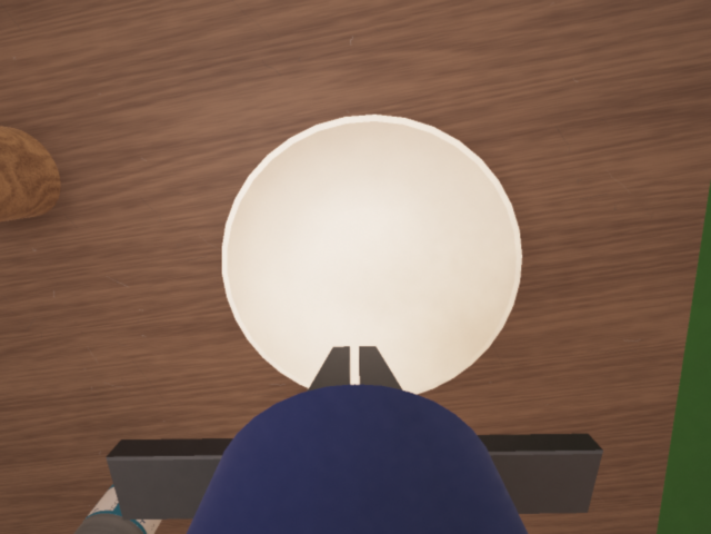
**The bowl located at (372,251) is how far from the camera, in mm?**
Around 222 mm.

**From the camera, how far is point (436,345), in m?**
It's 0.222 m away.

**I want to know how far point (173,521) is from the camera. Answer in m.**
It's roughly 0.311 m from the lens.

